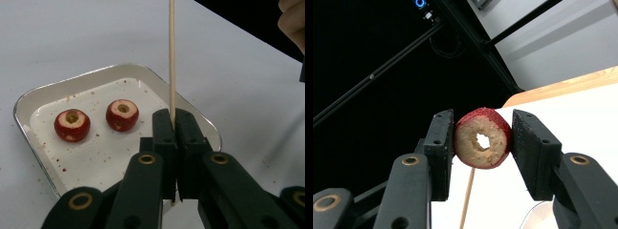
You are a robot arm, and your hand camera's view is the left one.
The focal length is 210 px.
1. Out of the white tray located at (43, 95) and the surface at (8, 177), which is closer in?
The surface at (8, 177)
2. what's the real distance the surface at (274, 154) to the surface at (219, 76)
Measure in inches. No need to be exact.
5 in
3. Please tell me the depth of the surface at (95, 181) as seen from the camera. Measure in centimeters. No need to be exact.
16 cm
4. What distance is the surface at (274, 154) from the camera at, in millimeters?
228 mm
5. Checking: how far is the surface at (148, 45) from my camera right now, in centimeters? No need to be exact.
33 cm
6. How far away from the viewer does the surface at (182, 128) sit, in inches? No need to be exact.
3 in
